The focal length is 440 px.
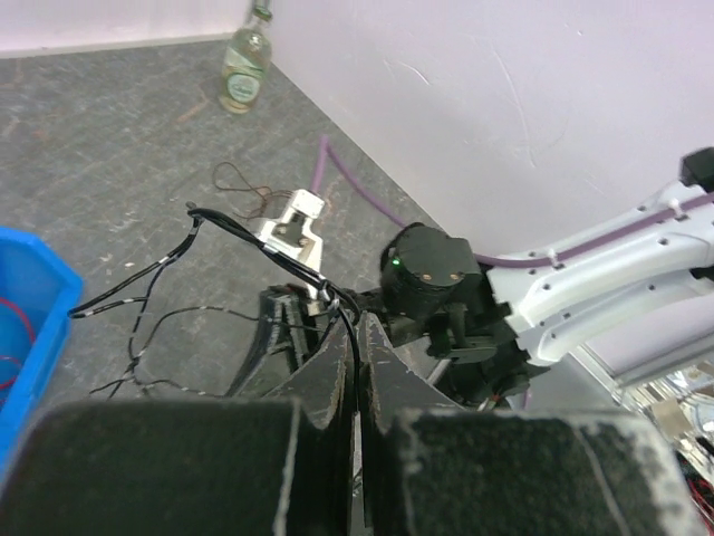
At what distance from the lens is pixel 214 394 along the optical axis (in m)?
0.46

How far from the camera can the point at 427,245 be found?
33.3cm

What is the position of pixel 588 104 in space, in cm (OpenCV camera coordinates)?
(33.9, -24.8, 65.4)

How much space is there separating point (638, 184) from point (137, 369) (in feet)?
2.38

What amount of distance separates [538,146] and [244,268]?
20.03 inches

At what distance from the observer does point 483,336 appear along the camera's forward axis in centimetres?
39.0

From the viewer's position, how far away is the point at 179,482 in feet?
0.11

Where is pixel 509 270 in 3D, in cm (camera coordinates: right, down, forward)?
(13.0, 0.2, 39.0)

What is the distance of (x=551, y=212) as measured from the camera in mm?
755

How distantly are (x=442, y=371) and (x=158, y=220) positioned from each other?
435 millimetres

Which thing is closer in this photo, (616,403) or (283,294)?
(283,294)

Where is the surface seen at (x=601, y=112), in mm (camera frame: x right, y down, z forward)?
(357, -235, 650)

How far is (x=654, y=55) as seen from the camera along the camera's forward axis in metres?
0.59

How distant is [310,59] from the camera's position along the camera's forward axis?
34.50 inches

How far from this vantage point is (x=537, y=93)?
686 millimetres

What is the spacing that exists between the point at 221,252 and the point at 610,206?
60.3cm

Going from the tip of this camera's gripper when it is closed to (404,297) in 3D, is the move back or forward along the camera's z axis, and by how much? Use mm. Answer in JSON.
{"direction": "forward", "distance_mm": 186}

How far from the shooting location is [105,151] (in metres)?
0.57

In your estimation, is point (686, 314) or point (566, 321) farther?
point (686, 314)

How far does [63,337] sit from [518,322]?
1.346 feet

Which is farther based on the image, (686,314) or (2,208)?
(686,314)

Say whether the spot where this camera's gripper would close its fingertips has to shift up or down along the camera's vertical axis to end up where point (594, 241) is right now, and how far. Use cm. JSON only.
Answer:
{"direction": "up", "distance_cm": 4.2}

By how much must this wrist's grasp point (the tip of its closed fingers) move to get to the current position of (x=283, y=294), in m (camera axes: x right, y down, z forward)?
(-0.060, 0.000, 0.191)

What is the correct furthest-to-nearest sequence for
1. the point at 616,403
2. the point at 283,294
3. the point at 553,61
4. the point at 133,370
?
the point at 616,403 → the point at 553,61 → the point at 133,370 → the point at 283,294

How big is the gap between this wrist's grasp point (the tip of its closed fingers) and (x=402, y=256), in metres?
0.17

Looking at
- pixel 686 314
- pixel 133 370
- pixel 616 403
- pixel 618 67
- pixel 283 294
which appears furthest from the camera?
pixel 616 403

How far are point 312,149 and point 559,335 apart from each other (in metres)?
0.52
